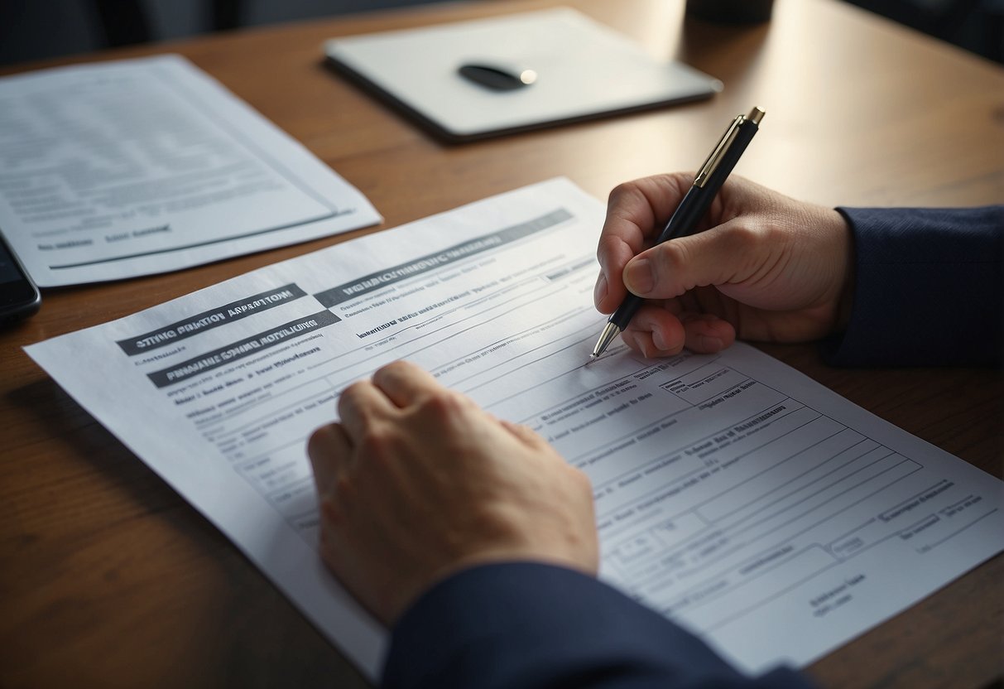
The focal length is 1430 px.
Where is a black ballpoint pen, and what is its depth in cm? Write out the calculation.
Location: (691, 208)
Endpoints: (590, 358), (757, 108)
Span in the image = sqrt((757 - 590)^2 + (358 - 108)^2) = 301 px
Physical span ≈ 13.1 cm
Depth = focal length * physical span / span in the image = 1430 * 13.1 / 301 = 62.2 cm
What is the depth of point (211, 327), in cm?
59.7
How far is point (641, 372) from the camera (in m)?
0.596
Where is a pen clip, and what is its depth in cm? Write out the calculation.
Location: (719, 151)
Endpoints: (696, 185), (743, 114)
Span in the image = sqrt((743 - 696)^2 + (185 - 114)^2) = 85 px
Physical span ≈ 3.7 cm
Depth = focal length * physical span / span in the image = 1430 * 3.7 / 85 = 62.2 cm
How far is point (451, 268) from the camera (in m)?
0.646
